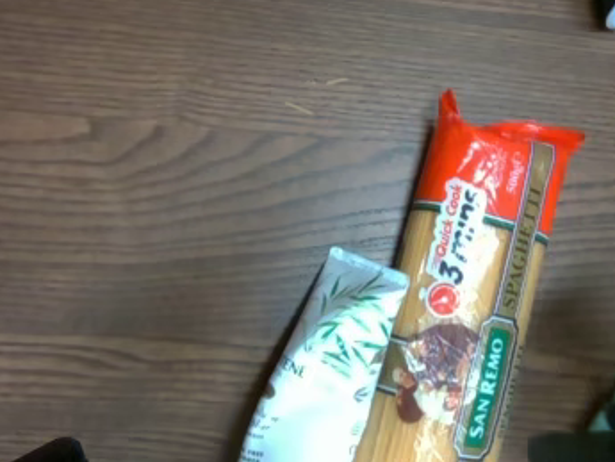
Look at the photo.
### Quick one: depth of the spot at 213,350?
~338 mm

### Quick one: depth of the spot at 270,214?
~347 mm

### Quick one: depth of the spot at 460,99?
~357 mm

### Quick one: depth of the spot at 129,165?
~350 mm

### Quick one: depth of the spot at 41,391?
~335 mm

### Quick one: depth of the spot at 234,179?
~349 mm

### Could you estimate how far the spot at 360,116 is from the camera?
~355 mm

